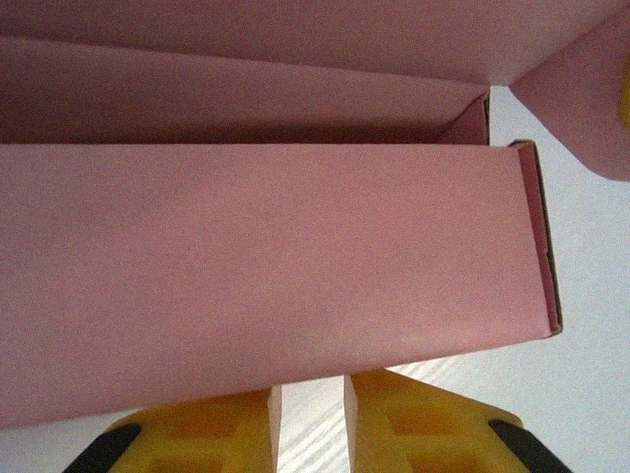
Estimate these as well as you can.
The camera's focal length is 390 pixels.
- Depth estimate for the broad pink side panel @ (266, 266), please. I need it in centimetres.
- 6.0 centimetres
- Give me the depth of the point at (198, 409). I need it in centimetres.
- 7.0 centimetres
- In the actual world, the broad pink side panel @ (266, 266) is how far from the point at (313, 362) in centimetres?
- 1.7 centimetres
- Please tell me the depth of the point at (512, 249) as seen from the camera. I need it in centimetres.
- 7.4 centimetres
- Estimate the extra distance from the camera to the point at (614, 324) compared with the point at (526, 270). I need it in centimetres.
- 13.1 centimetres
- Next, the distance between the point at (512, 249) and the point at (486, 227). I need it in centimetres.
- 0.7 centimetres
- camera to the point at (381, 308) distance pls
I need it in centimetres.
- 6.5 centimetres
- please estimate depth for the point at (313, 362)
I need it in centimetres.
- 6.1 centimetres
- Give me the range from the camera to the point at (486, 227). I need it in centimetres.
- 7.3 centimetres
